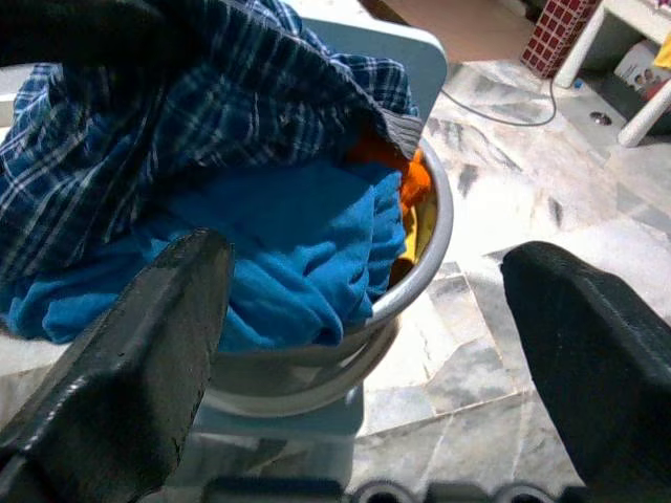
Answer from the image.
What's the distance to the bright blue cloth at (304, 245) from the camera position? 24.5 centimeters
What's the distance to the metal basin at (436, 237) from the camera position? 34.5 centimeters
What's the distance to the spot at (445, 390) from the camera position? 88.5 centimeters
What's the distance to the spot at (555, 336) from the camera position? 8.1 centimeters
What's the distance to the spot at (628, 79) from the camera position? 159.0 centimeters
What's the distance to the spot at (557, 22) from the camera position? 164.2 centimeters
